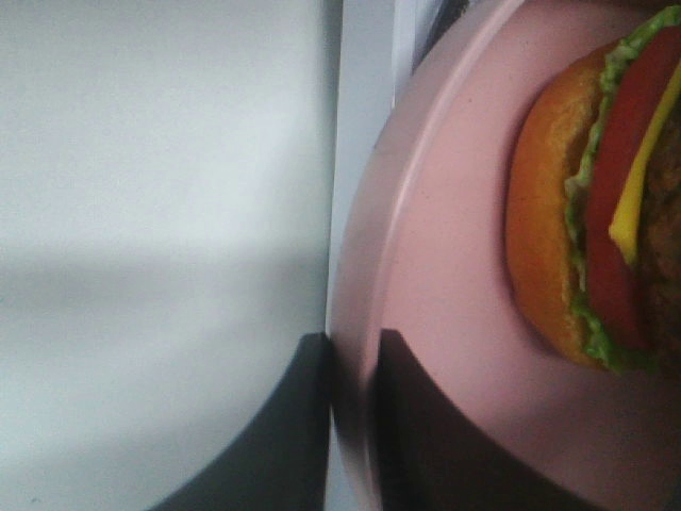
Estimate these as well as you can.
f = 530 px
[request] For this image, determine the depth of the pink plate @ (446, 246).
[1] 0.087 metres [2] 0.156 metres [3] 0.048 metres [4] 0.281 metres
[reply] 2
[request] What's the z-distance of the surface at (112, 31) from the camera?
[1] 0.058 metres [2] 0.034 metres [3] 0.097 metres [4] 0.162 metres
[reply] 4
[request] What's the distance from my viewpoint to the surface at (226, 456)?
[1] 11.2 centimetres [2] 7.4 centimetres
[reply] 2
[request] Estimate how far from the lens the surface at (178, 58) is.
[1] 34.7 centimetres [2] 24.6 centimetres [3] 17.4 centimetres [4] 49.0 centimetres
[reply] 3
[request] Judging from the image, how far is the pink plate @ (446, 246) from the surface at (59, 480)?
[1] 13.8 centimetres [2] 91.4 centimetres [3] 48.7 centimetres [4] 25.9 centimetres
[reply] 1
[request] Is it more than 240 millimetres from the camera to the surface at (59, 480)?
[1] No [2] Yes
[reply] 1
